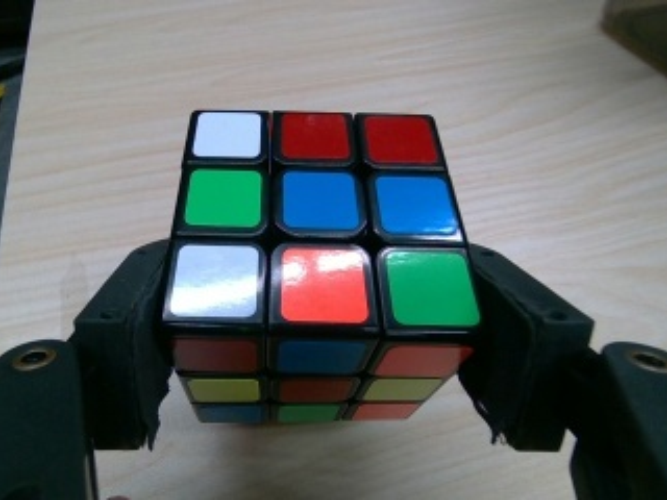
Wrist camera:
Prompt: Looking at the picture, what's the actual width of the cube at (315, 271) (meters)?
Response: approximately 0.053 m

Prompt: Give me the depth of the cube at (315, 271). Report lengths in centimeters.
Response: approximately 7.7 cm

